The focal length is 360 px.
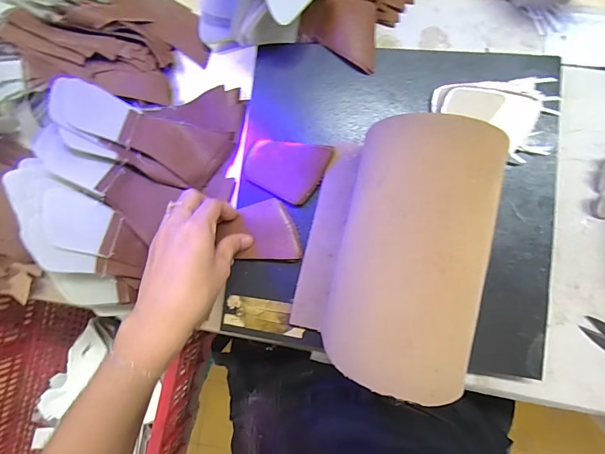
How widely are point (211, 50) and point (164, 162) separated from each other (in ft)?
0.493

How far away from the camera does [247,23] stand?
1.136ft

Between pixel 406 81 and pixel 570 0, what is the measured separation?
175mm

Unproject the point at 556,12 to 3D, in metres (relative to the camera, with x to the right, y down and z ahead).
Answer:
(0.252, -0.212, 0.361)

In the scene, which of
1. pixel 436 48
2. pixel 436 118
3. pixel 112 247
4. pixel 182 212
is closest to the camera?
pixel 436 118

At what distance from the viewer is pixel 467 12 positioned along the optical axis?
1.243 feet

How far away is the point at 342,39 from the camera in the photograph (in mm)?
368

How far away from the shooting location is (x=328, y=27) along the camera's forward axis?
36.9cm

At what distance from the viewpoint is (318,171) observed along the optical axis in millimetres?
352

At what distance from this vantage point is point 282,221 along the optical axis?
365 millimetres

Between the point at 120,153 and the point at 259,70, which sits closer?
the point at 120,153

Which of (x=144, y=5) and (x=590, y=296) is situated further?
(x=144, y=5)

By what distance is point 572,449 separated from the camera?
3.303ft

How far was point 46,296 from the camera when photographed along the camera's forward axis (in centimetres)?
42.5

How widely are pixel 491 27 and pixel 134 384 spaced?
0.465 metres

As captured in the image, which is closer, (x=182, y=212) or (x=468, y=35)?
(x=182, y=212)

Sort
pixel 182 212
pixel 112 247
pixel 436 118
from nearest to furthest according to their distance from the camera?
1. pixel 436 118
2. pixel 182 212
3. pixel 112 247

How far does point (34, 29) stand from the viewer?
1.246 ft

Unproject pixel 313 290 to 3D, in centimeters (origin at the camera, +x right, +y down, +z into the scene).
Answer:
(1.0, 6.2, 35.6)

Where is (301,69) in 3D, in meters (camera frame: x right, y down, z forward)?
(-0.001, -0.164, 0.378)

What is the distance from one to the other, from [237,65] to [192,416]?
0.666 m

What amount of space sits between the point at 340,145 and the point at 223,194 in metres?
0.142

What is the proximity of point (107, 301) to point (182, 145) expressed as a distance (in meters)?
0.177
